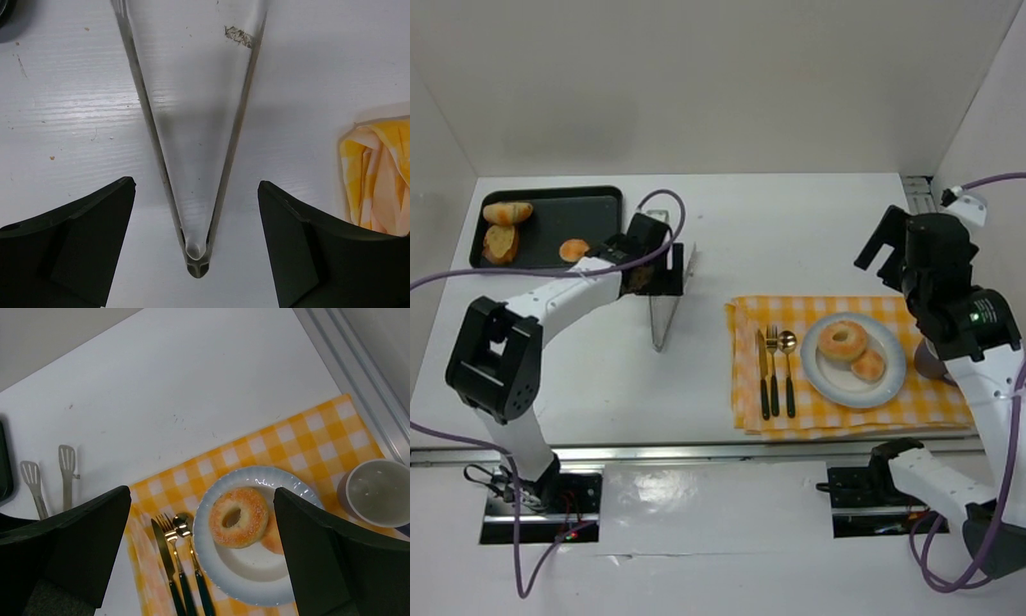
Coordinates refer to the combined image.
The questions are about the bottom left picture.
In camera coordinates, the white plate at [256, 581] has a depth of 0.382 m.
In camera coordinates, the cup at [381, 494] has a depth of 0.367 m.
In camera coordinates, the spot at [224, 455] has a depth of 0.443 m.
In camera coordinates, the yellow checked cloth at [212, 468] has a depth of 0.444 m.
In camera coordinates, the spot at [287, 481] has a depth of 0.391 m.
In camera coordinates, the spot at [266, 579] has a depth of 0.381 m.
